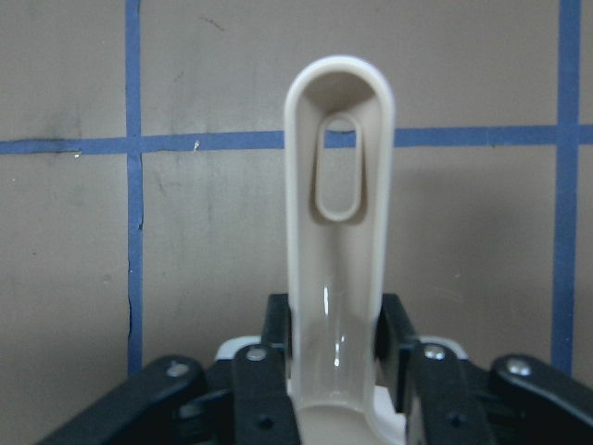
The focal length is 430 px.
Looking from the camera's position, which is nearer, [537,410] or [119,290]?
[537,410]

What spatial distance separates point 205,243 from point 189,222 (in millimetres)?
16

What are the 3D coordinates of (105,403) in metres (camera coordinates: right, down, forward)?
(-0.040, 0.037, 0.087)

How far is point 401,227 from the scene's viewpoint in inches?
8.89

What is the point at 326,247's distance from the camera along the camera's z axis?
0.146 meters

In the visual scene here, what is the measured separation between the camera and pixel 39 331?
0.272 metres

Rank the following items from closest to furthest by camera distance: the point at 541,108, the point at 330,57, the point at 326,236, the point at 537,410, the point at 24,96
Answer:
1. the point at 537,410
2. the point at 326,236
3. the point at 541,108
4. the point at 330,57
5. the point at 24,96

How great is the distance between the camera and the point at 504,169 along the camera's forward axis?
0.710 feet

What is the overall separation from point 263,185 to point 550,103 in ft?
0.504

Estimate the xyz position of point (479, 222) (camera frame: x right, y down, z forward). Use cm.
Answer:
(9.1, 0.1, 21.8)

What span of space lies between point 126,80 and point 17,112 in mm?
83

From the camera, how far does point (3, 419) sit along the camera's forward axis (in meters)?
0.275

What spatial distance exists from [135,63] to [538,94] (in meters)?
0.228

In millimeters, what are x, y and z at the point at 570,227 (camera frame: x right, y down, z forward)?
(132, 3, 209)

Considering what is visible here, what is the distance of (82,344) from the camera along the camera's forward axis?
26.5 centimetres

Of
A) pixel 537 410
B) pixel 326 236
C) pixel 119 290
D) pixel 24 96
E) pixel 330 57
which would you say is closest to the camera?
pixel 537 410

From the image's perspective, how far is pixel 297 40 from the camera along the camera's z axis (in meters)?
0.242

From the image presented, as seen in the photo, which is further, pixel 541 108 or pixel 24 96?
pixel 24 96

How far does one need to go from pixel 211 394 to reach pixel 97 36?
254 millimetres

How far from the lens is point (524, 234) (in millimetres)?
213

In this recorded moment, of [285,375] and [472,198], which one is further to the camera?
[472,198]

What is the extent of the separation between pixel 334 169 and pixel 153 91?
0.122 m

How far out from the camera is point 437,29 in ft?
0.740
